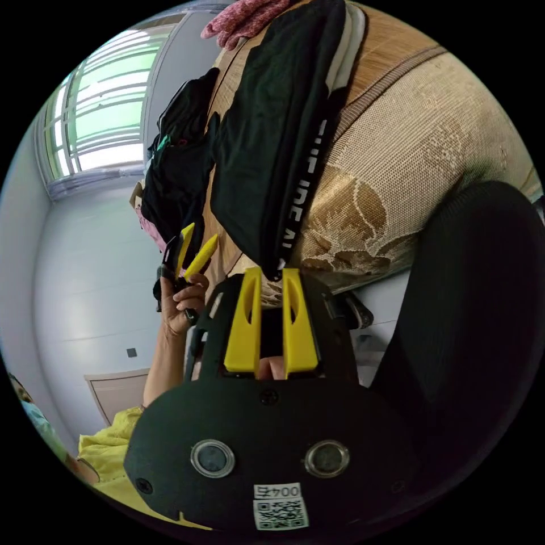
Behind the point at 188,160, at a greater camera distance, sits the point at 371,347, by 84 mm.
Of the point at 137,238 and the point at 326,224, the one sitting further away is the point at 137,238.
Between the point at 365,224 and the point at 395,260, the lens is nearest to the point at 365,224.
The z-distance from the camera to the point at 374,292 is 487 mm.
